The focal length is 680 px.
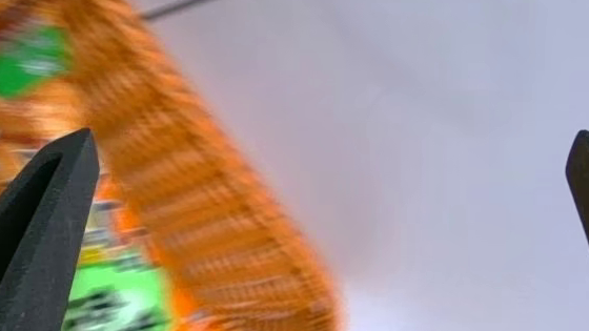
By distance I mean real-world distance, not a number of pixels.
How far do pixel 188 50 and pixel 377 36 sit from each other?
0.287ft

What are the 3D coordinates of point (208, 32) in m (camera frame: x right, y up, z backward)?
(-0.037, 0.057, -0.292)

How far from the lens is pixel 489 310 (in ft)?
1.250

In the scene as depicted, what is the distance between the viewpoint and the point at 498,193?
1.020ft

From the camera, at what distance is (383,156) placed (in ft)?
1.036

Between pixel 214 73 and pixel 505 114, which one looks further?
pixel 214 73

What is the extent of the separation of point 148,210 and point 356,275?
0.127 meters

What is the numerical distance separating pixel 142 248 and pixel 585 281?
214mm

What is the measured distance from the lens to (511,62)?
256 mm

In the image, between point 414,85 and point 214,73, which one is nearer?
point 414,85

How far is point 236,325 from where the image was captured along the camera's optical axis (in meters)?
0.396

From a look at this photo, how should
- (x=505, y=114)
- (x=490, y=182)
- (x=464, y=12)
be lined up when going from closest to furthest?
(x=464, y=12)
(x=505, y=114)
(x=490, y=182)

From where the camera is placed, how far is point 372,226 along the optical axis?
35.8 centimetres

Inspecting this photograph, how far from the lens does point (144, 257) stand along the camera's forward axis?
0.970ft

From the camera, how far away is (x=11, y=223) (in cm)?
9.3

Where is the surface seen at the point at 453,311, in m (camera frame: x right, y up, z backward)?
(0.091, -0.084, -0.394)

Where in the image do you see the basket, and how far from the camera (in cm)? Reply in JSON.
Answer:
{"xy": [245, 327], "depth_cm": 39.4}
